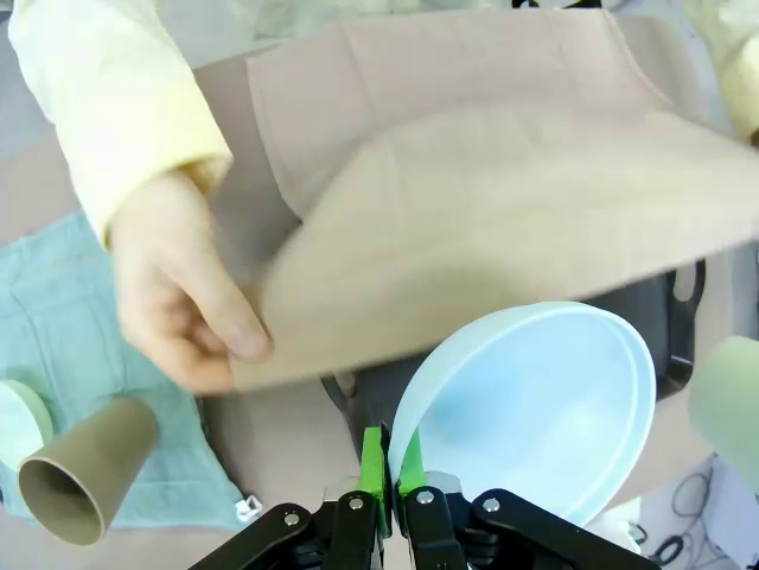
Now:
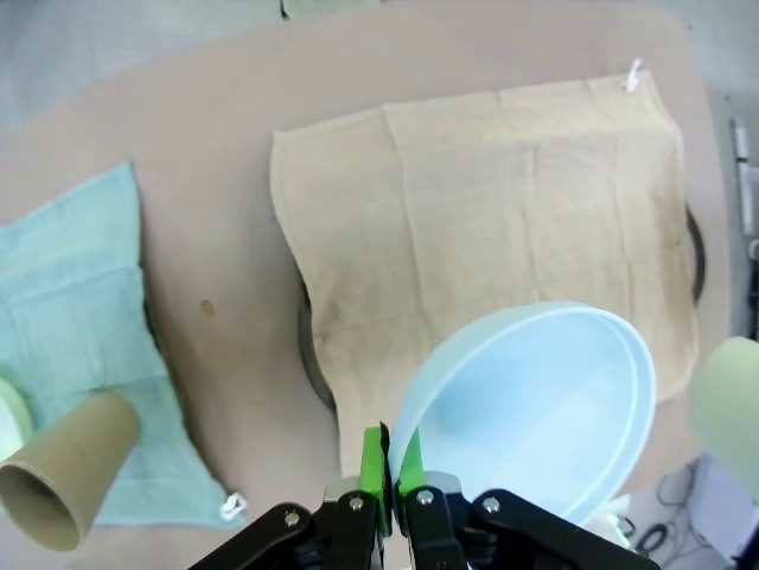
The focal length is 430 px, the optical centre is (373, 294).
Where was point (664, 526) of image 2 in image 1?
[680, 538]
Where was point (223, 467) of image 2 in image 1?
[240, 470]
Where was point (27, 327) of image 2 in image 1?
[50, 333]
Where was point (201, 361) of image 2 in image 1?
hidden
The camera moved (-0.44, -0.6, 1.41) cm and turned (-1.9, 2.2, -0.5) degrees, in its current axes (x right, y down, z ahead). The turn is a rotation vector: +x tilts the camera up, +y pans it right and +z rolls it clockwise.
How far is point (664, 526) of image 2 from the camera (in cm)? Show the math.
In image 1: (680, 538)
Lens distortion: too large to triangulate
Estimated depth: about 152.7 cm
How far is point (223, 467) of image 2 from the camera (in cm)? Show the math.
In image 1: (240, 470)
Lens distortion: too large to triangulate
Estimated depth: about 38.8 cm
